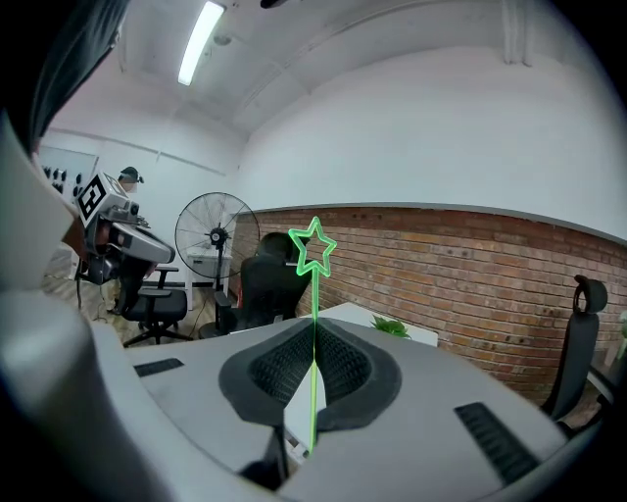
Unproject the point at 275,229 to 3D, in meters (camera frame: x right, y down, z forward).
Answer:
(-0.446, -0.216, 1.676)

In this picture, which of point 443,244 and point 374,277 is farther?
point 374,277

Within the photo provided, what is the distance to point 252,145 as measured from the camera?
2251mm

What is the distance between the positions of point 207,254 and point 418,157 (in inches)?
92.14

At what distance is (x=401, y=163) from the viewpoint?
2.421 feet

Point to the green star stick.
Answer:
[315, 285]

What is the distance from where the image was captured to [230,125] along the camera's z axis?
7.022ft

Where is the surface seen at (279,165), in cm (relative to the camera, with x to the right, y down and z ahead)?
(-39.6, -95.3, 154.5)

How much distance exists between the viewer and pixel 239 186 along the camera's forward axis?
90.55 inches

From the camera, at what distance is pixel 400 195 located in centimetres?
73.8

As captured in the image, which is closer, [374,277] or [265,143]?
[374,277]

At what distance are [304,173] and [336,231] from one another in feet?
2.052

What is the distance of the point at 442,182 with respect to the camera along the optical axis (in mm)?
592

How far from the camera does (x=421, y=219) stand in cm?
76.3

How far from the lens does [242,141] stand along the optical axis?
2.408 metres

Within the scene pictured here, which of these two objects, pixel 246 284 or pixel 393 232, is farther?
pixel 393 232

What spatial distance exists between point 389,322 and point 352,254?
0.626 m

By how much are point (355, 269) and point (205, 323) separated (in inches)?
71.10
